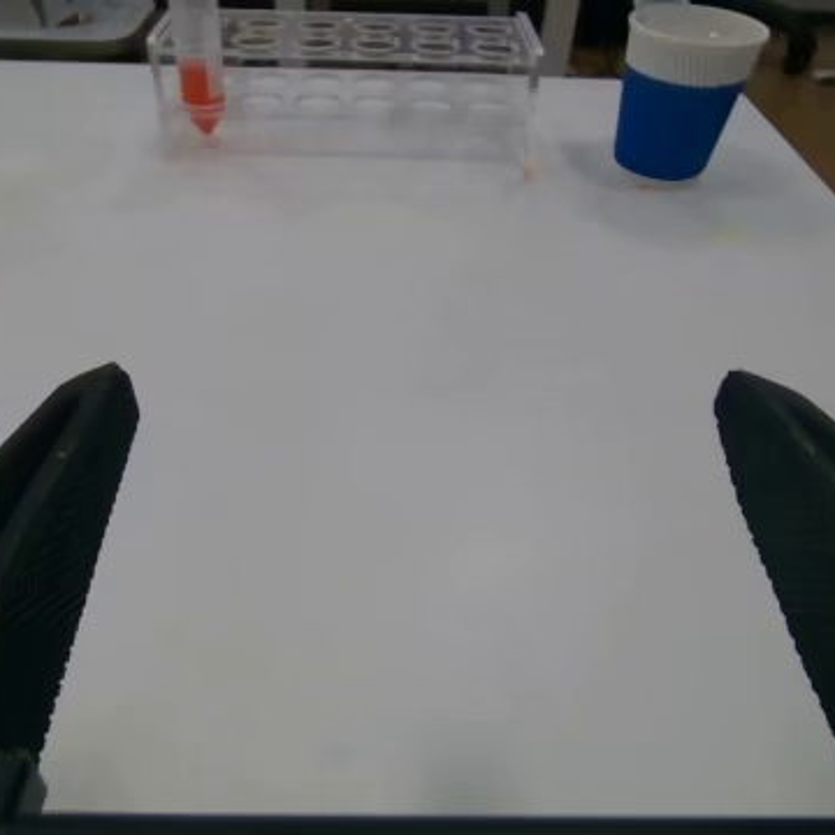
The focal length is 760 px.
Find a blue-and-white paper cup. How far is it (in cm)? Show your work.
Location: (692, 42)
Edge pixels: (624, 87), (734, 100)
Apparent size = √((734 - 624)² + (100 - 87)²) = 111 px
Actual size ≈ 6.4 cm
Distance from the camera = focal length × actual size / apparent size = 760 × 6.4 / 111 = 43.8 cm
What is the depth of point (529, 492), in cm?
29.8
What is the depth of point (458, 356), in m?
0.358
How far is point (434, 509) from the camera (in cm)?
29.1
